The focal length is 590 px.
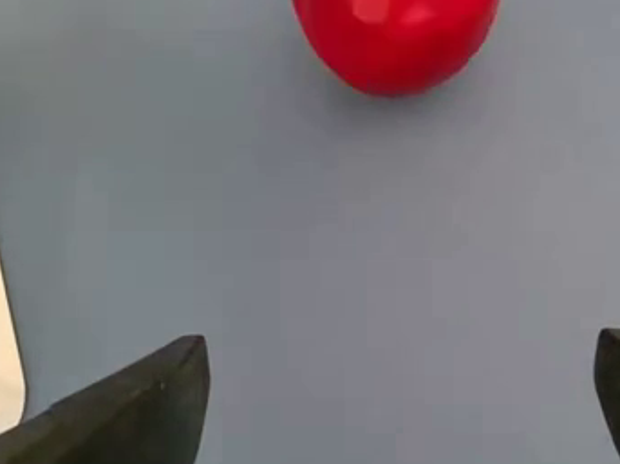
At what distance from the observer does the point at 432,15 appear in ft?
0.602

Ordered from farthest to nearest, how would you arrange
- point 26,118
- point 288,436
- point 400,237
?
point 26,118, point 400,237, point 288,436

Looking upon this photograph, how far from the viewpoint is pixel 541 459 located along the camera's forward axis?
0.598 feet

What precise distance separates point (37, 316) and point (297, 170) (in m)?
0.108

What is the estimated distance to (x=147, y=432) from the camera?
8.0cm

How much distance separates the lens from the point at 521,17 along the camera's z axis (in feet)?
0.787

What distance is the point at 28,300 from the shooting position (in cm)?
21.4

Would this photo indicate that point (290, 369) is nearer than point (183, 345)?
No

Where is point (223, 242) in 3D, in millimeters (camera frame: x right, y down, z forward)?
(-31, 4, 216)

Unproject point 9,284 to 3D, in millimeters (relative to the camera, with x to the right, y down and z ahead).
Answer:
(-109, 19, 216)

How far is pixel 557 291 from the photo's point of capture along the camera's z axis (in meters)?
0.200

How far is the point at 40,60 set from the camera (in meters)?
0.250

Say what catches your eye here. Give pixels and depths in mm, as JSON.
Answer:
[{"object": "strawberry", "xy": [396, 11], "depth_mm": 183}]

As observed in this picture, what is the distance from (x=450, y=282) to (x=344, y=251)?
3.9 cm

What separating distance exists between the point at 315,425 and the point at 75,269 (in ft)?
0.341

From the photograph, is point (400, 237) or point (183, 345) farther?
point (400, 237)

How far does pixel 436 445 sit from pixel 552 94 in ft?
0.460

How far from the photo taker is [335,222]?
8.49 inches
